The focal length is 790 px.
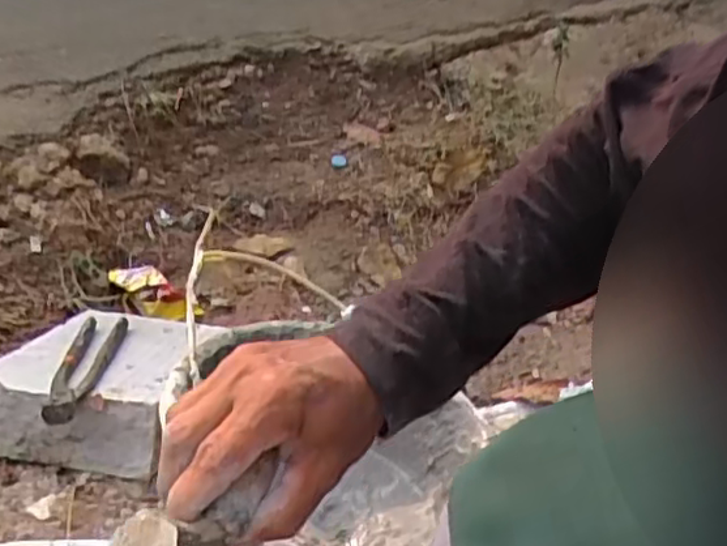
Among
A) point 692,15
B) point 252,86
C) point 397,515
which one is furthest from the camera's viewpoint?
point 692,15

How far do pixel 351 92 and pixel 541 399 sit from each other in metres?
0.799

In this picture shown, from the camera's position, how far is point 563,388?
1.054m

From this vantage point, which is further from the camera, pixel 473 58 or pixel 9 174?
pixel 473 58

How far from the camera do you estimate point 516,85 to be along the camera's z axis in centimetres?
162.0

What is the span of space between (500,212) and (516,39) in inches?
58.00

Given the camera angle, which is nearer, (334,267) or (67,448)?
(67,448)

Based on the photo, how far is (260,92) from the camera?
150.7cm

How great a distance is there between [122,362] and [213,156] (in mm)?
599

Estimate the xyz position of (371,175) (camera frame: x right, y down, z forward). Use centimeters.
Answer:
(1.4, -16.9, 136.7)

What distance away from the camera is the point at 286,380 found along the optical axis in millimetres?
361

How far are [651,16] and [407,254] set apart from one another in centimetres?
121.3

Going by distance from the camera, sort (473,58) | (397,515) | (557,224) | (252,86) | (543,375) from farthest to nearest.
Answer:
(473,58)
(252,86)
(543,375)
(397,515)
(557,224)

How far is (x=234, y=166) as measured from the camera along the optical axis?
4.456ft

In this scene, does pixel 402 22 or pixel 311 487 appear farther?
pixel 402 22

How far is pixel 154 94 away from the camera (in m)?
1.388

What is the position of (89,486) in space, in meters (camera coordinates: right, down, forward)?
(-0.259, 0.202, 0.757)

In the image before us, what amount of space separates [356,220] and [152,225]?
32.3 centimetres

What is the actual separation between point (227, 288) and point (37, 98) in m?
0.480

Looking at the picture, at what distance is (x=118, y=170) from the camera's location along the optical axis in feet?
4.107

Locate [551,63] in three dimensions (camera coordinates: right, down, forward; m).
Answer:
(0.394, -0.439, 1.635)

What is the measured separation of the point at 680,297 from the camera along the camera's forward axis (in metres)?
0.271

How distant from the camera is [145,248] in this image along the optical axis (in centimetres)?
117.0
